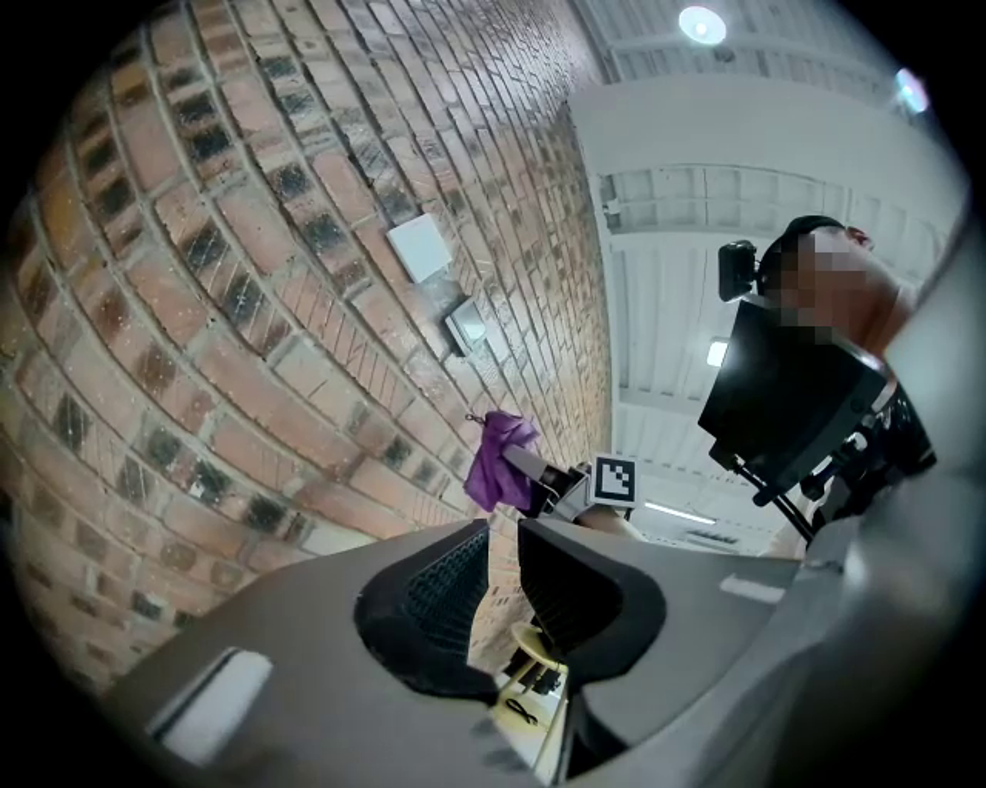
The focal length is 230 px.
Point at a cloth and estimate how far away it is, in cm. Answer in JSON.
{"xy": [495, 482], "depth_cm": 31.9}
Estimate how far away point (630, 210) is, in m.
1.08
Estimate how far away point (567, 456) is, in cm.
109.0
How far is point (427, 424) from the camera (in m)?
0.40
